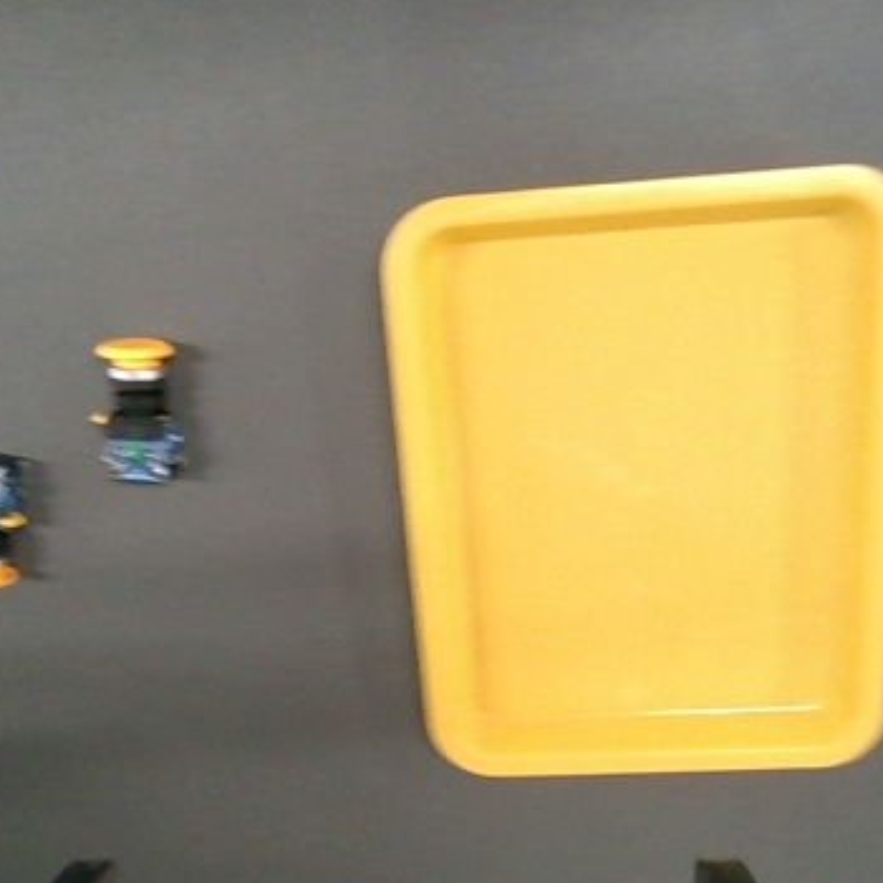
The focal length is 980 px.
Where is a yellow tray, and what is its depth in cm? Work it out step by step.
Position in the image: (652, 377)
Endpoints: (646, 181), (669, 771)
Apparent span = √((669 - 646)² + (771 - 181)²) = 590 px
Real span ≈ 33.5 cm
Distance = focal length · real span / apparent span = 980 · 33.5 / 590 = 55.6 cm
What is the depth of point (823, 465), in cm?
54.7
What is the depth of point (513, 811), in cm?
63.7
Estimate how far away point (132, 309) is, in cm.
55.8
